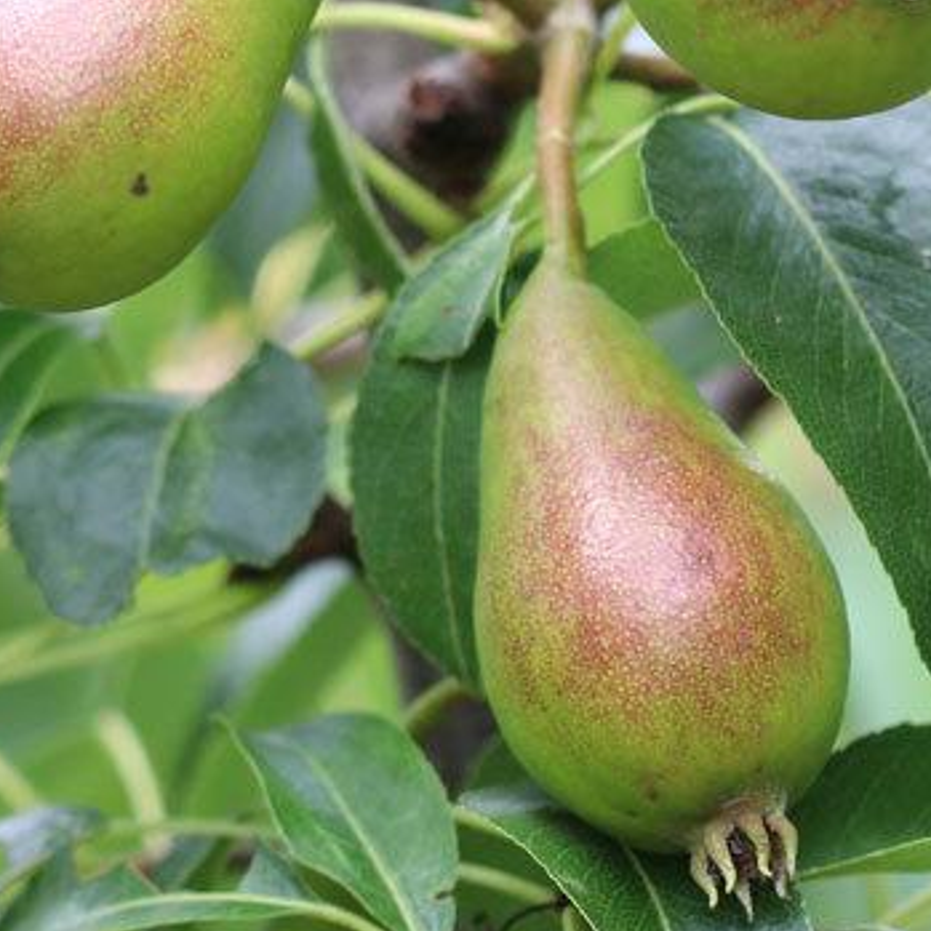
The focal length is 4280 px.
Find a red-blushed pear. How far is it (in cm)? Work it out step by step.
Pixel: (646, 596)
Opposite edges: (534, 270), (748, 905)
Size in pixels = sqrt((748 - 534)^2 + (905 - 270)^2) = 670 px
True size ≈ 5.7 cm
Distance = focal length * true size / size in pixels = 4280 * 5.7 / 670 = 36.4 cm
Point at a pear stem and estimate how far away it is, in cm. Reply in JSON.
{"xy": [561, 124], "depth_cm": 39.7}
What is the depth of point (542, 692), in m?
0.36
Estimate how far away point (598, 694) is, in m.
0.36
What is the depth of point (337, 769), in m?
0.39
